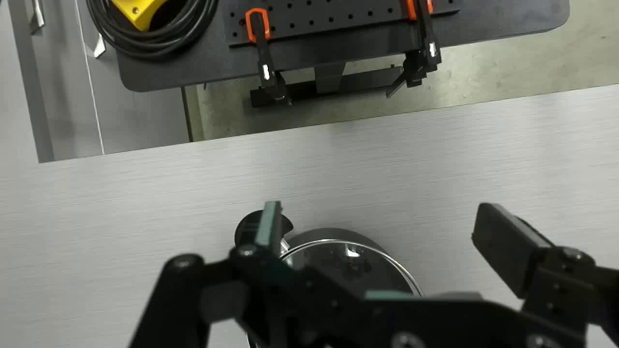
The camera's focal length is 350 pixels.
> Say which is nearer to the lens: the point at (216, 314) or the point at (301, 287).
point at (301, 287)
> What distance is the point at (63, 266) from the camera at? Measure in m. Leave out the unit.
0.623
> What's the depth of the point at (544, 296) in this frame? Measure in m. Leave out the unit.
0.090
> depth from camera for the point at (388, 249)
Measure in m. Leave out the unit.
0.594
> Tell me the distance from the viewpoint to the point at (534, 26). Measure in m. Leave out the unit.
0.536
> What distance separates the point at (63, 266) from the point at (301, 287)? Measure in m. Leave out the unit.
0.697
